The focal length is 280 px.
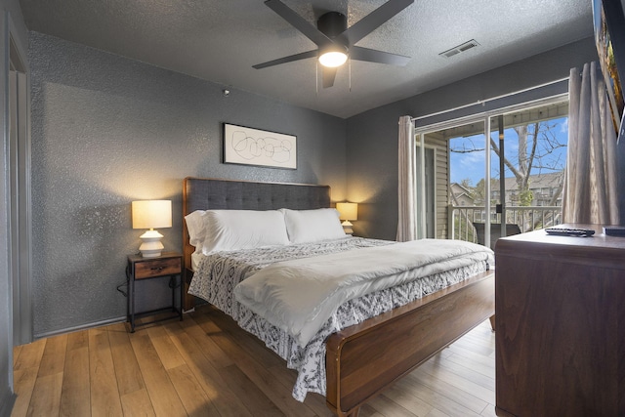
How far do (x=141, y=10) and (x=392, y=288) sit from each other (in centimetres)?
273

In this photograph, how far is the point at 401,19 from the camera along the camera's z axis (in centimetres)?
227

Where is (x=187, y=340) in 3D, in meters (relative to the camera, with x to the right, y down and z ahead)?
(-1.08, 1.13, 2.42)

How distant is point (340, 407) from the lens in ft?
4.30

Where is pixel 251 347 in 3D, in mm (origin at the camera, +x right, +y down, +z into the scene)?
(-501, 1138, 2307)

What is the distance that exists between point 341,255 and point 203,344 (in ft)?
4.58

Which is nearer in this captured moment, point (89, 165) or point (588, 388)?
point (588, 388)

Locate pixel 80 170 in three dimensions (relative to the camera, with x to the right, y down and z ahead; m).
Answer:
(-2.14, -0.35, 2.59)

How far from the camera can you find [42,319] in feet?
7.98

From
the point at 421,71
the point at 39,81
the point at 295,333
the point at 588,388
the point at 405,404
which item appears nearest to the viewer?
the point at 588,388

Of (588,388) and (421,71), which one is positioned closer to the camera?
(588,388)

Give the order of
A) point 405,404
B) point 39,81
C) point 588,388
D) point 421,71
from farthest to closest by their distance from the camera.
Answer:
point 421,71 → point 39,81 → point 405,404 → point 588,388

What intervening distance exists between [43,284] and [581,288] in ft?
11.5

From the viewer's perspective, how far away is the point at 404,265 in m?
1.80

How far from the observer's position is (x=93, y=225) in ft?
8.71

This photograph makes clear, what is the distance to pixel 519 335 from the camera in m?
0.78

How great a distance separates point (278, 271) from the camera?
1.65m

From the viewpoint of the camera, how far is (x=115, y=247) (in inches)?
109

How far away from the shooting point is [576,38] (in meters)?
2.55

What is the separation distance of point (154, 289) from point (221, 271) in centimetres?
120

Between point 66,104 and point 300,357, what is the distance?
2952 mm

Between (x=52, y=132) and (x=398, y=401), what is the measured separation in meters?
3.43
